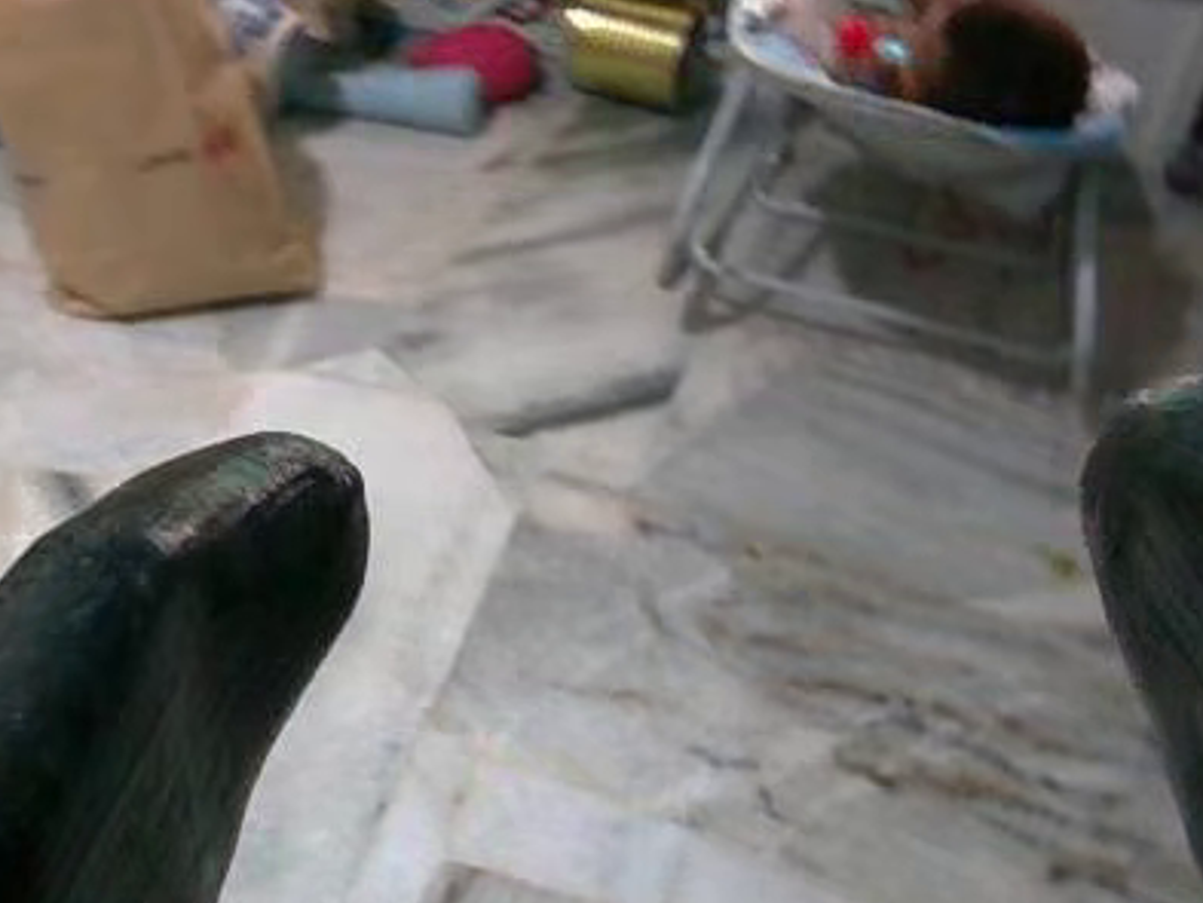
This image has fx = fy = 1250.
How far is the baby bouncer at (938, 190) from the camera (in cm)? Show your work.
Actual span ≈ 38.2 cm
Edge pixels: (710, 131), (1098, 232)
Apparent span = √((1098 − 710)² + (232 − 131)²) = 401 px
Distance = focal length × actual span ÷ apparent span = 1250 × 38.2 ÷ 401 = 119.1 cm
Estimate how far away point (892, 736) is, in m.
0.986
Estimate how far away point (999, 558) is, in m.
1.135
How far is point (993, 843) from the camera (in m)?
0.925
